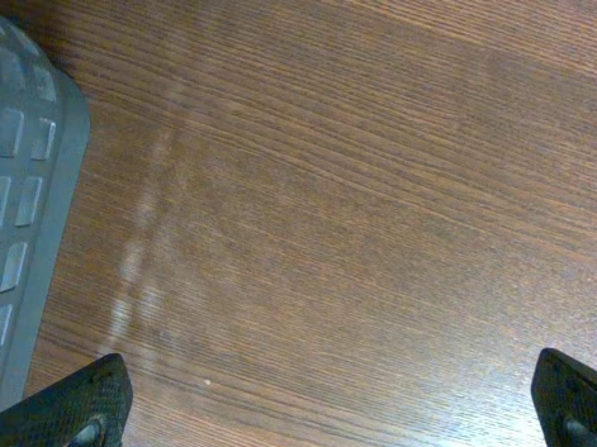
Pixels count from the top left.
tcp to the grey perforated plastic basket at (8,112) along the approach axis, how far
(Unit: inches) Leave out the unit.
4.6
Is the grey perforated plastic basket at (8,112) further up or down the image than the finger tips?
up
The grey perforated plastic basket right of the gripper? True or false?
false
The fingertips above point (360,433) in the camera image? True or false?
true
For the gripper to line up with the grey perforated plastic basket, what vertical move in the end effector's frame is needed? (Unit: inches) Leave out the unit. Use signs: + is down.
-1.5
